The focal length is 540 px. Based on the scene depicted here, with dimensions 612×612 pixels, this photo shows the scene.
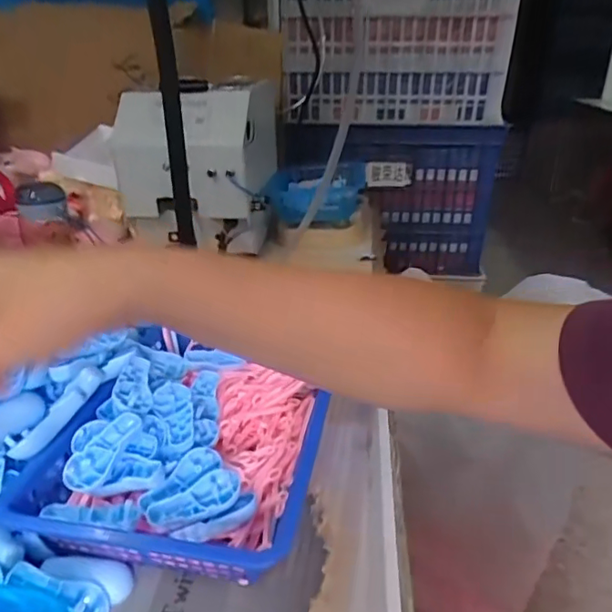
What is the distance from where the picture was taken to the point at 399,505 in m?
0.46

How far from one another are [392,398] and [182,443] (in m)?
0.21

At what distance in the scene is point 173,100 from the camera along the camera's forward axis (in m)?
0.50

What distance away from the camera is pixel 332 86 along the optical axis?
1.37 meters

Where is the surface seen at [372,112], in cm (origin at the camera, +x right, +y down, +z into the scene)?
(17.0, -49.2, 136.7)

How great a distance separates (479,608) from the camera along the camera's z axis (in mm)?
987

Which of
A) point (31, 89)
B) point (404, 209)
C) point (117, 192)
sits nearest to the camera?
point (117, 192)

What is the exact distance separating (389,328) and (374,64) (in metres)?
1.14

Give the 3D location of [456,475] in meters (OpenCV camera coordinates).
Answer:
(0.263, 0.297, 0.939)

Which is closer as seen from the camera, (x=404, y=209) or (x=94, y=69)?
(x=94, y=69)

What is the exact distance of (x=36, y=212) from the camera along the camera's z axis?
78.1 centimetres

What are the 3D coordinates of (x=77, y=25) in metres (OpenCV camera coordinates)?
(-0.463, -0.571, 1.093)

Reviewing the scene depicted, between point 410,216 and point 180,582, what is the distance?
1.22 metres

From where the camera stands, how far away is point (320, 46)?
1146mm

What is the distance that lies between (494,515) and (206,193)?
0.75 metres

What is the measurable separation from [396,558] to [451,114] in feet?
3.96

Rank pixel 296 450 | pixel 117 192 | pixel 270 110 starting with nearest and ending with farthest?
pixel 296 450
pixel 117 192
pixel 270 110

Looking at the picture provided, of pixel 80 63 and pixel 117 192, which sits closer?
pixel 117 192

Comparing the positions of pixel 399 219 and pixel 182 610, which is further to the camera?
pixel 399 219

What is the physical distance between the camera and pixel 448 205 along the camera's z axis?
1456mm

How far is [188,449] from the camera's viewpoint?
17.57 inches

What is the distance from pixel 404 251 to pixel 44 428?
1.23 meters

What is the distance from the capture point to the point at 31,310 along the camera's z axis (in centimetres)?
26.1
